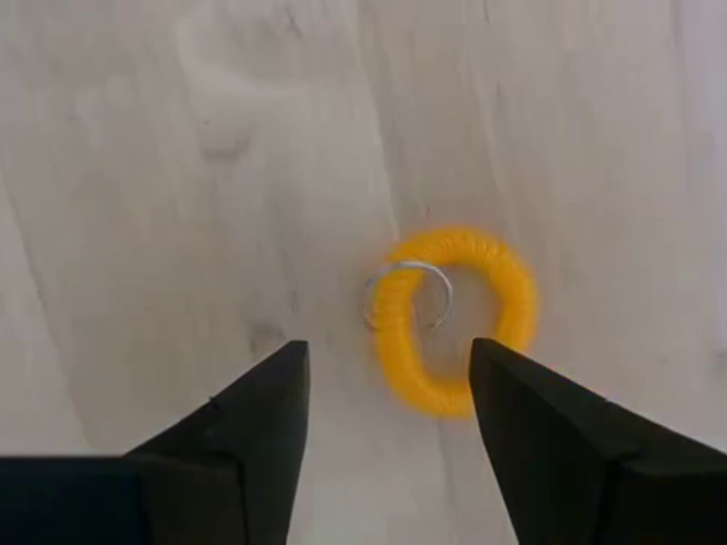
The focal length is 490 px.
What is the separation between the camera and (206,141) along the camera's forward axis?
4.88 inches

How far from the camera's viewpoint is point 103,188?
0.391 feet

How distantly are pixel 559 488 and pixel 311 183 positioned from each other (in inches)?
3.63

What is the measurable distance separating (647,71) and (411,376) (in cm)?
11.7

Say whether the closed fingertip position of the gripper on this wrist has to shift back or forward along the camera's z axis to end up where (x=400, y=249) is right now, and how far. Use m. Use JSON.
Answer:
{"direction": "forward", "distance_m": 0.026}

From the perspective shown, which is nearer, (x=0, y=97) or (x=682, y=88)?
(x=0, y=97)

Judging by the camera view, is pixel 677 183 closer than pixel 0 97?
No

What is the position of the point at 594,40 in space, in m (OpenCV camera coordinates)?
(0.068, -0.069, 0.147)

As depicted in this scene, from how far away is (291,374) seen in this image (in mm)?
85

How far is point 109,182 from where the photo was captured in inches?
4.69

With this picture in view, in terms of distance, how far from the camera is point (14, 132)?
0.370 ft

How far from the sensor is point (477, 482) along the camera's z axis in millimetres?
154

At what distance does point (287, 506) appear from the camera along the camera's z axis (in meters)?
0.083

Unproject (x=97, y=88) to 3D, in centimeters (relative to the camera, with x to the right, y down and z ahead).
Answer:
(-6.5, -4.5, 11.6)

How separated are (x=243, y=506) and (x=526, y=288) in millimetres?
106

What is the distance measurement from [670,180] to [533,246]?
0.051 metres

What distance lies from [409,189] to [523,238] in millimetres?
38

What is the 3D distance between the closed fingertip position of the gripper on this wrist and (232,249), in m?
0.051

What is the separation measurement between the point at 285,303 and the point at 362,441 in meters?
0.047

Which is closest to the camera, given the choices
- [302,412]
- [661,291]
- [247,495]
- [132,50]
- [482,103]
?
[247,495]

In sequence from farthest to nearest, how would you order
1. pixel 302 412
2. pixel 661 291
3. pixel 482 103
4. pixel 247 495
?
1. pixel 661 291
2. pixel 482 103
3. pixel 302 412
4. pixel 247 495

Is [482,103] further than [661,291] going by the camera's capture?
No

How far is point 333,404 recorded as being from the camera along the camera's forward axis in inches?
5.50

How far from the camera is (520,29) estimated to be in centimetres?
14.1

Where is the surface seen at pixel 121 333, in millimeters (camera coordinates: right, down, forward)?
(-63, 16, 124)

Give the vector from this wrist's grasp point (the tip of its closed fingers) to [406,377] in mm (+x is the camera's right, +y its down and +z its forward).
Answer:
(7, 10, 27)

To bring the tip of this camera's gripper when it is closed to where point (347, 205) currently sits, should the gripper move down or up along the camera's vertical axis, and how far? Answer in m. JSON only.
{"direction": "up", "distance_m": 0.037}
